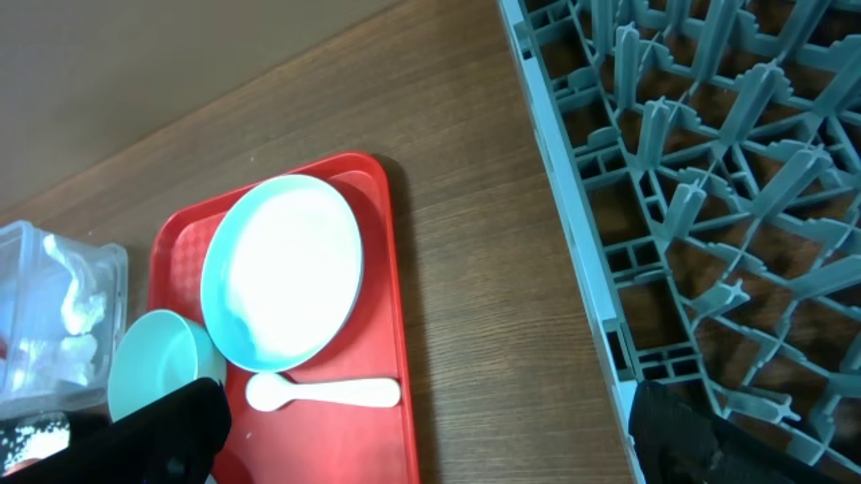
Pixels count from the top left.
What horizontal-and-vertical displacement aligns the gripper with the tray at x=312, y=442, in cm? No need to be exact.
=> left 10, down 23
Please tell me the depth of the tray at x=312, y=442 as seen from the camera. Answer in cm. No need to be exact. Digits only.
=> 36
